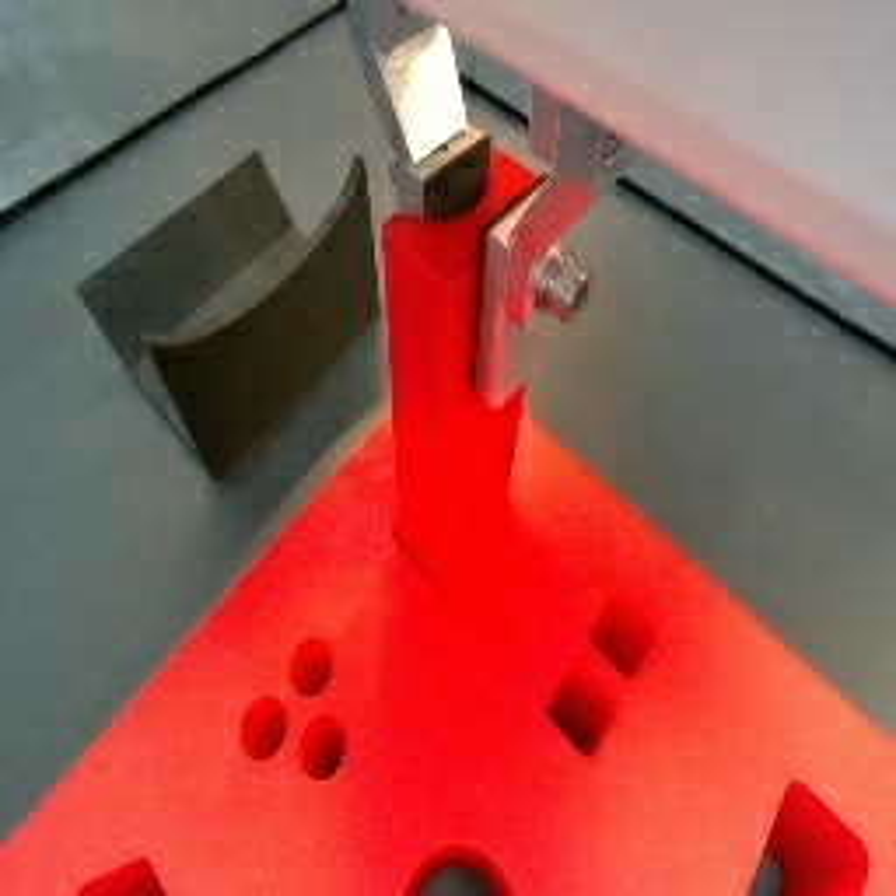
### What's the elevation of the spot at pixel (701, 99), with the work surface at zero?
approx. 194 millimetres

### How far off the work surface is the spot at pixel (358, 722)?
approx. 50 millimetres

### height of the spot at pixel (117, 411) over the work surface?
approx. 0 millimetres

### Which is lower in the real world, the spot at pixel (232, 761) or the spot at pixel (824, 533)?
the spot at pixel (824, 533)

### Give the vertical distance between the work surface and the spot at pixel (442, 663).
approx. 50 millimetres

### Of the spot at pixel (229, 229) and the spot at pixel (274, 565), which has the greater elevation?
the spot at pixel (274, 565)

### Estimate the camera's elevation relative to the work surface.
approx. 231 millimetres

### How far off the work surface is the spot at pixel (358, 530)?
approx. 49 millimetres

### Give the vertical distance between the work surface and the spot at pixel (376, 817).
approx. 50 millimetres

